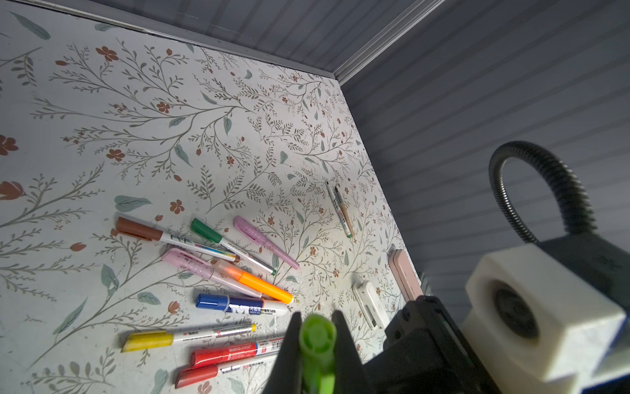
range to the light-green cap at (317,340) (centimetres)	7.2
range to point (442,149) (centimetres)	67.3
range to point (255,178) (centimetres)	38.2
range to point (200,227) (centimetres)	28.4
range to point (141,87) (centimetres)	28.9
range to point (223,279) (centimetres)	28.6
